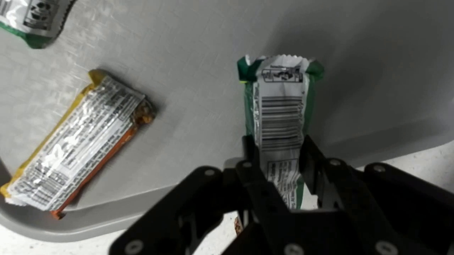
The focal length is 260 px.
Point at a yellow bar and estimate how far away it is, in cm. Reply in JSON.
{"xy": [75, 149], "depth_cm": 17.3}
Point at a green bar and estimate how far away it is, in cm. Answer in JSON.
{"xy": [282, 106], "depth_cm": 14.4}
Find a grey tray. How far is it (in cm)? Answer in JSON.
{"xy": [199, 117], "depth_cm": 20.2}
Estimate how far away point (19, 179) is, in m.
0.178
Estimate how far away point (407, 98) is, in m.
0.215
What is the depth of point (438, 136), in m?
0.224
